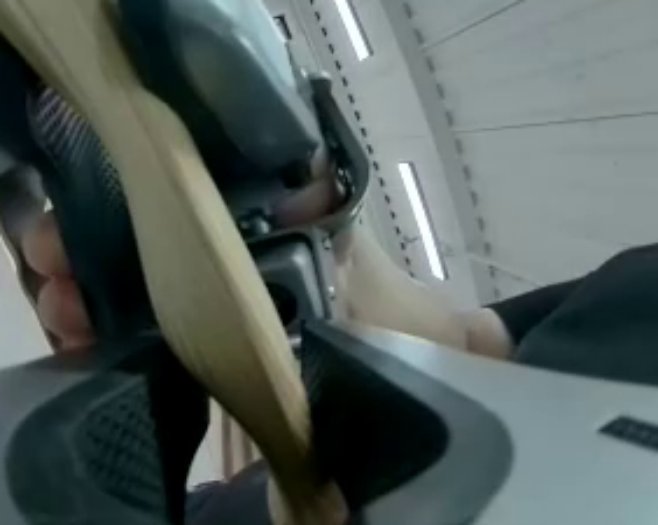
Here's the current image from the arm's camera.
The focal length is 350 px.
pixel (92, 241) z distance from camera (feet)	0.3
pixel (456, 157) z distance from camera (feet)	8.8
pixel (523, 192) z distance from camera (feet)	7.4
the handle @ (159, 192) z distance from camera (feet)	0.2
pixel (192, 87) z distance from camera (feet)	0.2
